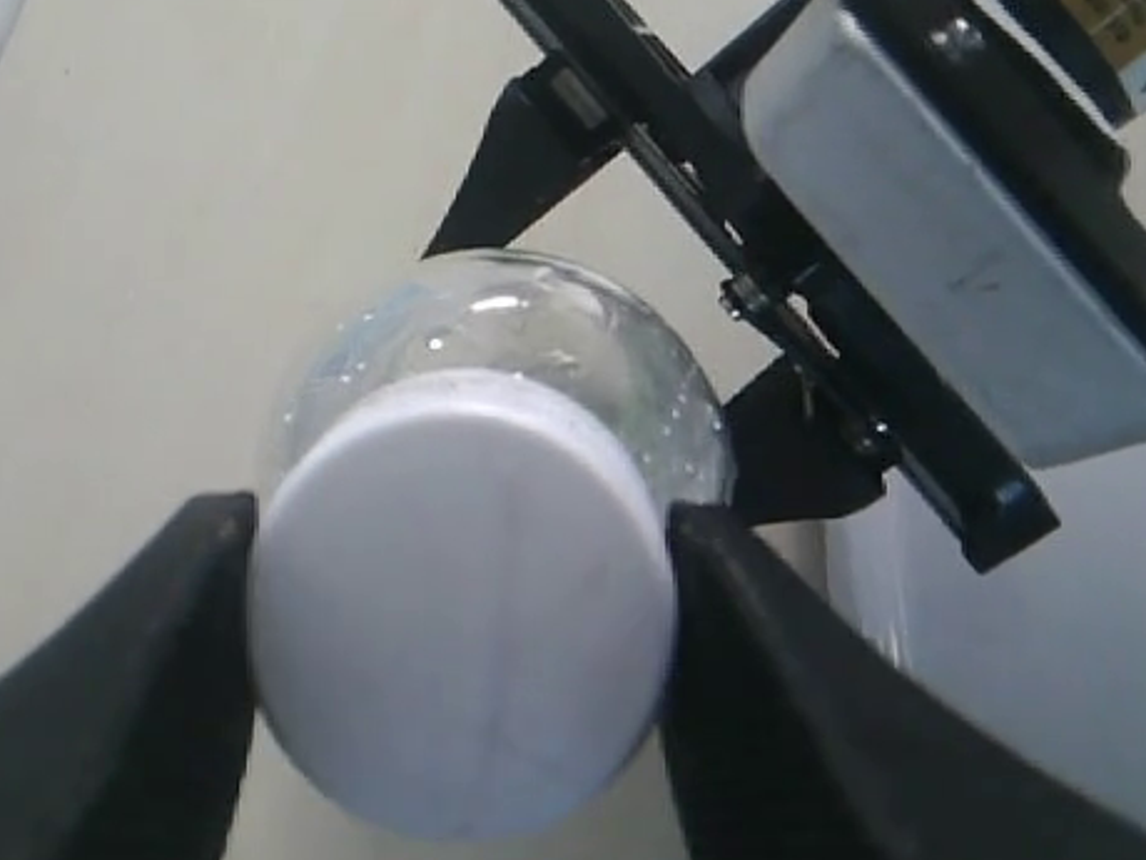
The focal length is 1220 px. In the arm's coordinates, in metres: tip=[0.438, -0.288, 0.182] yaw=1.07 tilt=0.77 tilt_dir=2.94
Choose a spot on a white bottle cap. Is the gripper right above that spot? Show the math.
White bottle cap: at (459, 606)
Where the gripper would land: (691, 683)
Offset right in the picture ~ 0.005 m, ignoring height (the point only appears left of the landing spot because of the viewpoint)
Offset up in the picture ~ -0.003 m
Picture right, in the arm's axes = (cos(yaw), sin(yaw)) = (cos(1.07), sin(1.07)) = (0.480, 0.877)
Picture up, in the arm's axes = (-sin(yaw), cos(yaw)) = (-0.877, 0.480)
Move = offset right * picture right + offset up * picture up = 0.005 * (0.480, 0.877) + (-0.003) * (-0.877, 0.480) = (0.005, 0.003) m
New position = tip + move = (0.438, -0.288) + (0.005, 0.003) = (0.443, -0.285) m
Length of the move = sqrt(0.005**2 + 0.003**2) = 0.006 m
Lined up (within 0.02 m)? 0.006 < 0.02, so yes
